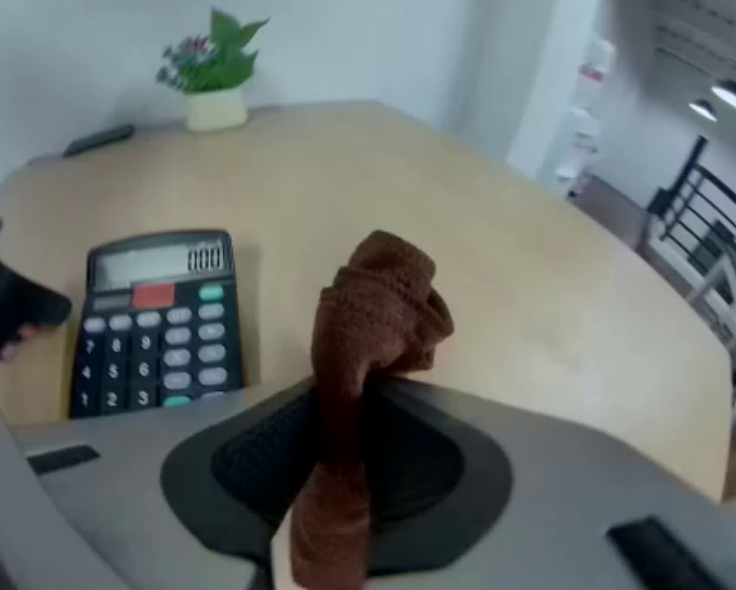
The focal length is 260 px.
(1) Which is the far one, the spot at (268, 154) or the brown cloth near (373, 319)?
Solution: The spot at (268, 154).
(2) How much distance separates the camera from the spot at (451, 42)?
Solution: About 25.4 in.
(3) How far apart are the spot at (399, 11) and the brown cloth near (373, 319) in real space, point to point?
Solution: About 35.2 in.
